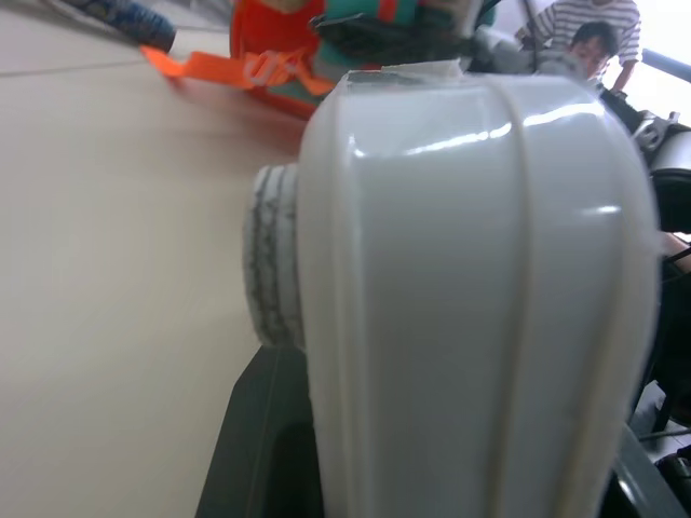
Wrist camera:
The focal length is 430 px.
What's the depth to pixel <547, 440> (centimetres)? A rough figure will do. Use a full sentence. In this image, the depth of pixel <547, 440> is roughly 6 centimeters.
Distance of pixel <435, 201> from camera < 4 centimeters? No.
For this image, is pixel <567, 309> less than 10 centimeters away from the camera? Yes.
